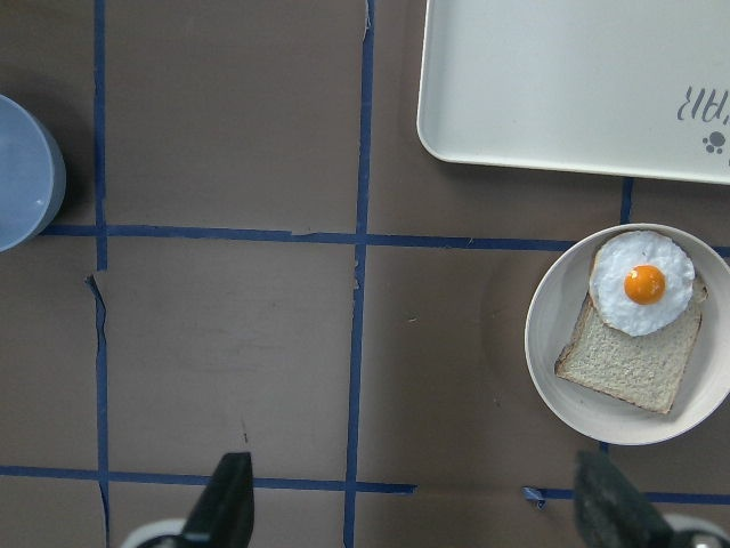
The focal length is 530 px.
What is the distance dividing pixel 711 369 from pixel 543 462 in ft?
0.572

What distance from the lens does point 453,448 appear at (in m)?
0.505

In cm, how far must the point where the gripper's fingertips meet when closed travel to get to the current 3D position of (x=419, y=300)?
33.5

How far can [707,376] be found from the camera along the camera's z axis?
0.481m

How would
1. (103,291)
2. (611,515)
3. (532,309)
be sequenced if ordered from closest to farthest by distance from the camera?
1. (611,515)
2. (532,309)
3. (103,291)

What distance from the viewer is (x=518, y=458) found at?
1.659 feet

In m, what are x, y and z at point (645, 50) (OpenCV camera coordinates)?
(0.246, -0.200, 0.468)

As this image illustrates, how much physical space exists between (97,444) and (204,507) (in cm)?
46.4

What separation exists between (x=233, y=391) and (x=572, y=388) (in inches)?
12.47

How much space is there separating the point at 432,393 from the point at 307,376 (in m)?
0.120

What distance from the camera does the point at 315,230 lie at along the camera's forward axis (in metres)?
0.487

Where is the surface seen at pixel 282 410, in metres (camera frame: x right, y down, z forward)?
(-0.082, 0.128, 0.504)

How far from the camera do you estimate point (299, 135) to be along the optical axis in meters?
0.479

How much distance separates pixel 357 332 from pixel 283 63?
0.253 metres

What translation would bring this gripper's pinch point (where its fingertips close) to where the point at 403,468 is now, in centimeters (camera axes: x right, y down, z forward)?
(2.1, 12.7, 34.8)

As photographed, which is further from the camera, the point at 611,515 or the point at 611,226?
the point at 611,226

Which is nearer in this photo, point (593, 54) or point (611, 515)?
point (611, 515)

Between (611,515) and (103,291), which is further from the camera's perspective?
(103,291)

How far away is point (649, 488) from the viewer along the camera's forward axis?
0.507m

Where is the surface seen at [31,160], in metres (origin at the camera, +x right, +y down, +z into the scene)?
(-0.301, -0.103, 0.471)

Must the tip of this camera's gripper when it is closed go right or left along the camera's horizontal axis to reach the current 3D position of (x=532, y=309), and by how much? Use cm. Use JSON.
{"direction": "right", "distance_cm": 13.0}

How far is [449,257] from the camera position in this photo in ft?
1.601

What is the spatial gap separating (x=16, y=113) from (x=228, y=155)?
17.8 centimetres

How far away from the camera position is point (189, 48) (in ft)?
1.550

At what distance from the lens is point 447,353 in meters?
0.497

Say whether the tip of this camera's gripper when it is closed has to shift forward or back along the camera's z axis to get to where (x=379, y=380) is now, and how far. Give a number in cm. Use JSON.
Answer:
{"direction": "forward", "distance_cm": 34.0}

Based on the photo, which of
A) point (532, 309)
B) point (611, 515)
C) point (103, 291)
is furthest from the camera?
point (103, 291)
